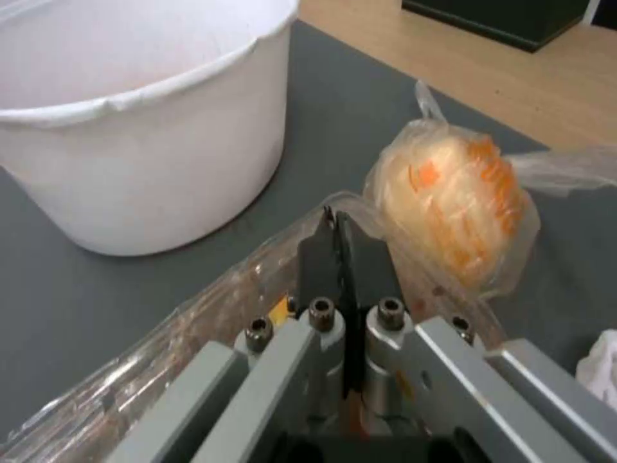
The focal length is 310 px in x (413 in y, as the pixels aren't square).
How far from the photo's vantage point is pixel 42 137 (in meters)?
0.143

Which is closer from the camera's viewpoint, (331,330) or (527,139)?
(331,330)

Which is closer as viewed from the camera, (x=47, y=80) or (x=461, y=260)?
(x=461, y=260)

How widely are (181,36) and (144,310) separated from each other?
0.219 m

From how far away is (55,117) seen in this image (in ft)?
0.441

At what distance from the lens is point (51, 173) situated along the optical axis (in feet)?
0.510

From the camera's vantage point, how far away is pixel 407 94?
323mm

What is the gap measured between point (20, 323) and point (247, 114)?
0.550 feet

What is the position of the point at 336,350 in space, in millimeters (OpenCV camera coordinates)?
(8, 26, 91)

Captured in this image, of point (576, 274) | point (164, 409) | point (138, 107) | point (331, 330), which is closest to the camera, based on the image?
point (164, 409)

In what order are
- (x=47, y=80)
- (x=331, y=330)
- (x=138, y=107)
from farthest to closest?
(x=47, y=80)
(x=138, y=107)
(x=331, y=330)

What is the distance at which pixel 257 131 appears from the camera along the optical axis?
20.8 cm

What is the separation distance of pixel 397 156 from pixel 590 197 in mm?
151

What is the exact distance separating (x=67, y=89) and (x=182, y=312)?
0.687ft

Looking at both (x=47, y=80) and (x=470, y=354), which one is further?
(x=47, y=80)

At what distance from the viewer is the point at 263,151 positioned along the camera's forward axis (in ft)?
0.740

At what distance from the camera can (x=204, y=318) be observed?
165mm

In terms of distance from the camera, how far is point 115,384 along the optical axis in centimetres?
14.9

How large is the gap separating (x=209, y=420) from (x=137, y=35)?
318 mm

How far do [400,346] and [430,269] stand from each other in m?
0.086

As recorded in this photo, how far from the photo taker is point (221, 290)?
0.175 meters

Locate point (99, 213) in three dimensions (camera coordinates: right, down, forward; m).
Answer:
(-0.120, -0.008, 0.178)

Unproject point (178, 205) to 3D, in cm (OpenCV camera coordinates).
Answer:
(-8.1, -1.2, 19.3)
